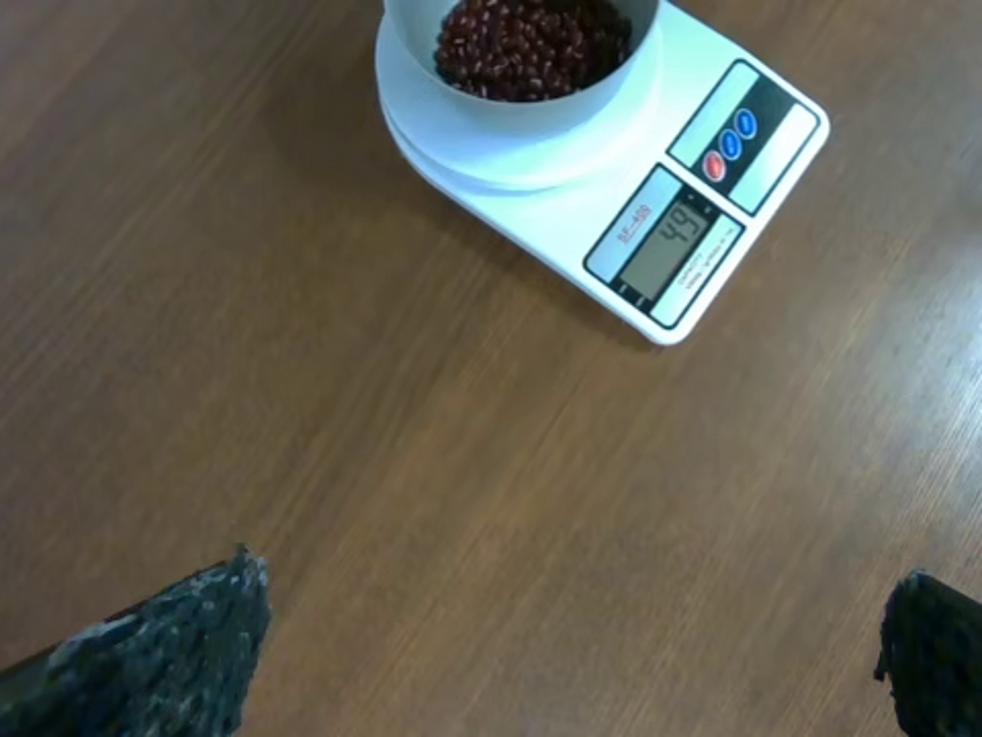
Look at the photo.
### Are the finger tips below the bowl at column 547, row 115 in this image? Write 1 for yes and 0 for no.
1

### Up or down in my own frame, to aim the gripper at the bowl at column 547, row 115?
up

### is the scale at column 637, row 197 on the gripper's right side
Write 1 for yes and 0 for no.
1

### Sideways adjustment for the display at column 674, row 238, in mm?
44 millimetres right

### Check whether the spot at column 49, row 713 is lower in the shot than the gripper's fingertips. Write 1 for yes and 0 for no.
1

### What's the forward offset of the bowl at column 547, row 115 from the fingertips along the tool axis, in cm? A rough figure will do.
about 23 centimetres

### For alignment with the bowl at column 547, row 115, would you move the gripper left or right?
left

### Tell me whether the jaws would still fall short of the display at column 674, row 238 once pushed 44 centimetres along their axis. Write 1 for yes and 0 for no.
0

